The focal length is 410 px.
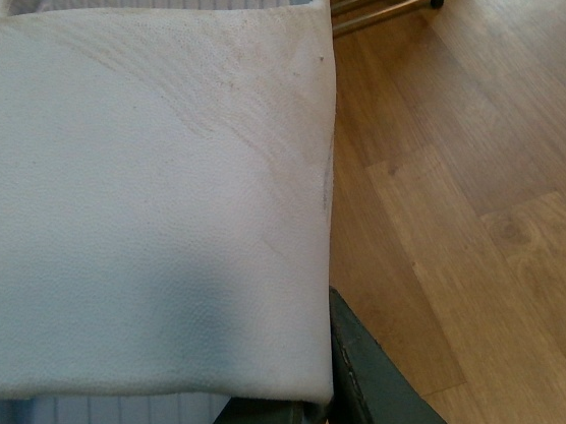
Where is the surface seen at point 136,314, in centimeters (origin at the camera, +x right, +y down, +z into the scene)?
(-2.2, 1.6, 6.2)

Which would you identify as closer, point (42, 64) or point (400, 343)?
point (42, 64)

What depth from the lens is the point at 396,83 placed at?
0.631 metres

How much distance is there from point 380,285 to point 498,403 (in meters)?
0.170

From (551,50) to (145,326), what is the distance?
0.719 metres

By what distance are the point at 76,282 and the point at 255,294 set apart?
2.8 centimetres

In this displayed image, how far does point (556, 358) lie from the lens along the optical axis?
0.419 meters

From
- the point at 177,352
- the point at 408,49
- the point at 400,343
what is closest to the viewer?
the point at 177,352

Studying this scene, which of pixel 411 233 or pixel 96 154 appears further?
pixel 411 233

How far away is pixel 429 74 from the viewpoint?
2.044ft

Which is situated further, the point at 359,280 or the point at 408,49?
the point at 408,49

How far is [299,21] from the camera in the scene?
0.276ft

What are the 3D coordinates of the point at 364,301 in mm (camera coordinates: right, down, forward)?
(100, 109, 495)

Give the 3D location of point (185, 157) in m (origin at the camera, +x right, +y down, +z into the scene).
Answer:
(-0.017, -0.009, 0.070)

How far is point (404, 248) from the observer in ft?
1.682

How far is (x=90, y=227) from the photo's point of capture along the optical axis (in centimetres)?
6.5

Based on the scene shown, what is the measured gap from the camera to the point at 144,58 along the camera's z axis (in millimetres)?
75

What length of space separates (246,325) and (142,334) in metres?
0.016

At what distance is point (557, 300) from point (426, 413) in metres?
0.478

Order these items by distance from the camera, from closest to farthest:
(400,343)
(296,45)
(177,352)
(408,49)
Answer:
(177,352) < (296,45) < (400,343) < (408,49)

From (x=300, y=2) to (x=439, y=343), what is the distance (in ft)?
1.455

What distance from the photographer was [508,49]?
1.997 ft

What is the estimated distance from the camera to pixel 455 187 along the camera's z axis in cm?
53.1
